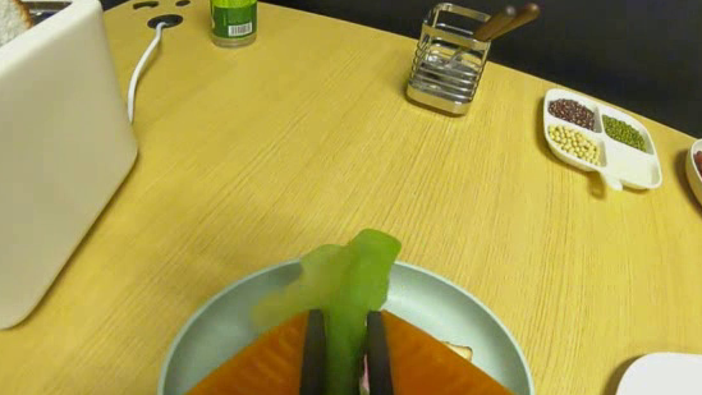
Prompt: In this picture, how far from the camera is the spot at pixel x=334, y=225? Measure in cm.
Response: Somewhere near 32.2 centimeters.

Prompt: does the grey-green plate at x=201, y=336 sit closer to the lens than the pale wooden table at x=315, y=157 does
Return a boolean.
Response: True

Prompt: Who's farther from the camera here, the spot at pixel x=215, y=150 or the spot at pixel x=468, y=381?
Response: It's the spot at pixel x=215, y=150.

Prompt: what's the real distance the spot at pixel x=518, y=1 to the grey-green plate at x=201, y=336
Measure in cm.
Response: Roughly 62.0 centimeters.

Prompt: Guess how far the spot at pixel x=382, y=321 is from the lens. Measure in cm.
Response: I'd say 13.7 centimeters.

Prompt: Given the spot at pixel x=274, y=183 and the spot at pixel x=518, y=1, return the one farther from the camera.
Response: That would be the spot at pixel x=518, y=1.

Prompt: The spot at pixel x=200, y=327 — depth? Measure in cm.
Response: Roughly 21.3 centimeters.

